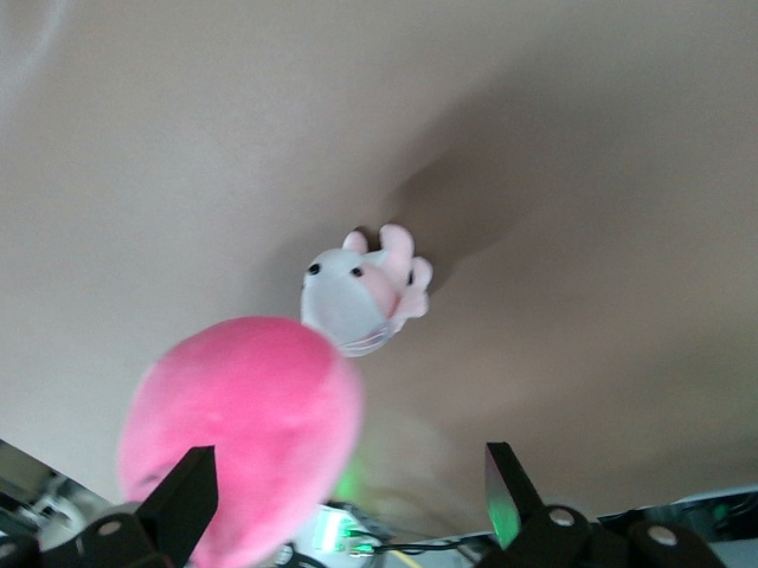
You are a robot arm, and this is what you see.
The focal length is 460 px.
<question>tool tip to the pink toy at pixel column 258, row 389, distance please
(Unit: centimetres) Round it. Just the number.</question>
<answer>10</answer>
